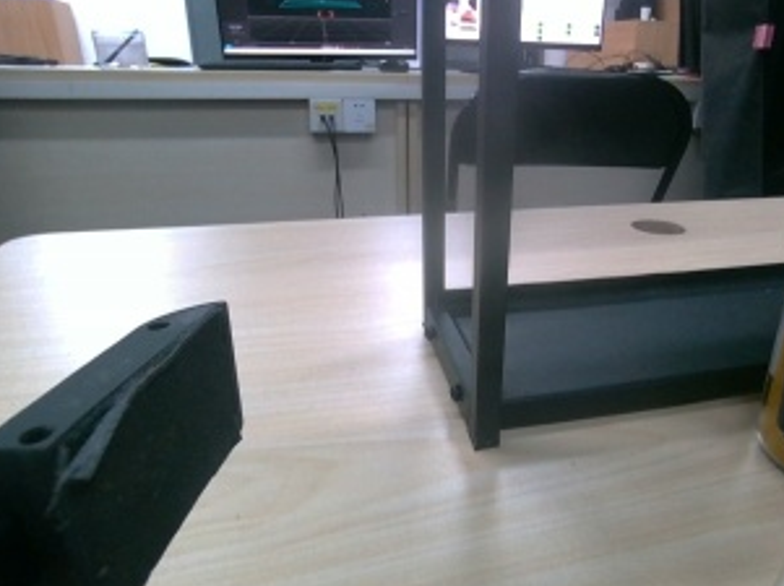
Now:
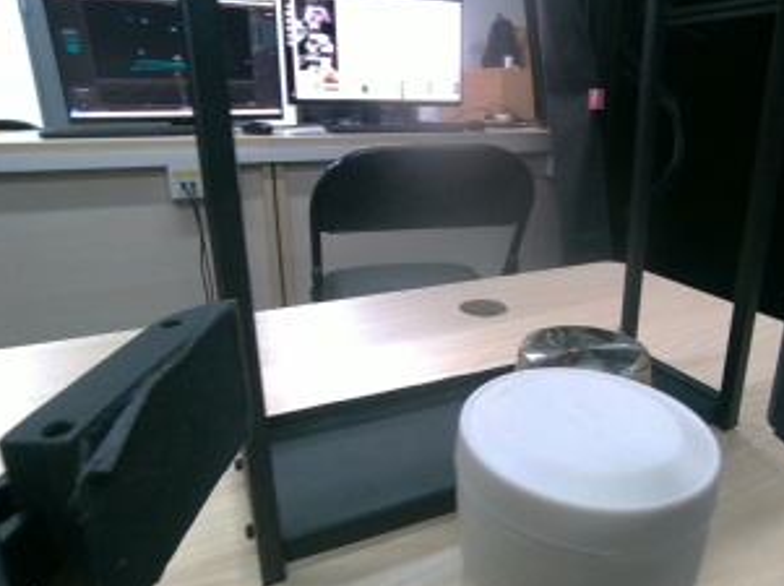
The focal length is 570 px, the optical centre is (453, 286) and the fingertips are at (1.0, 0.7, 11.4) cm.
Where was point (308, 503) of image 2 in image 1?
[512, 374]
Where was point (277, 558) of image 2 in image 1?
[492, 422]
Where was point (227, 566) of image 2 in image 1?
[431, 425]
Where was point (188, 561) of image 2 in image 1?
[387, 415]
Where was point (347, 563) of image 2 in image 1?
[566, 440]
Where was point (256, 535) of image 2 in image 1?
[471, 395]
